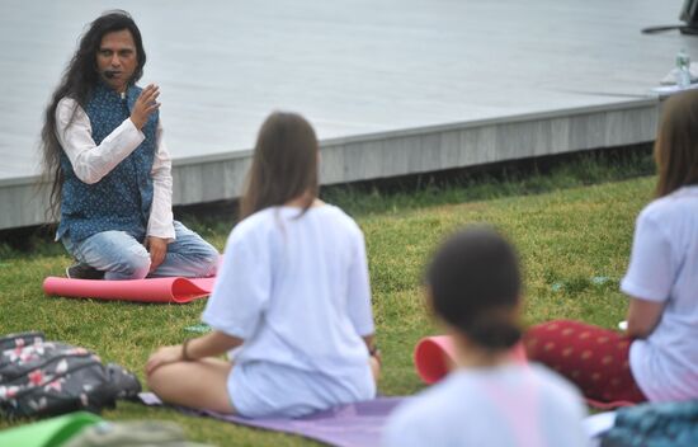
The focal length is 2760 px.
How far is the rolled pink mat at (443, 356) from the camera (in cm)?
924.2
